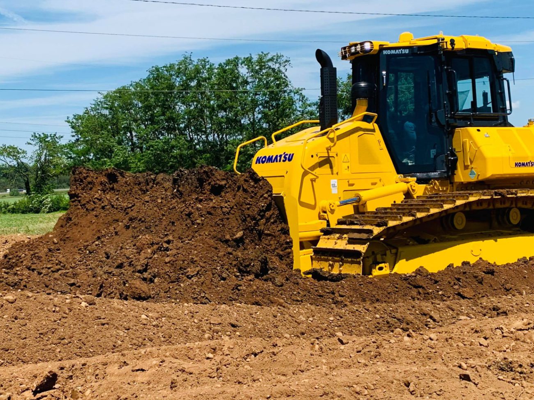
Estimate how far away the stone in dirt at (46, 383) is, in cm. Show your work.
Edges: (31, 388), (57, 379)
Actual size ≈ 21.8 cm
Size in the image = √((57 − 31)² + (388 − 379)²) = 28 px
Focal length ≈ 710 px
Depth = focal length × actual size / size in the image = 710 × 21.8 / 28 = 552.8 cm
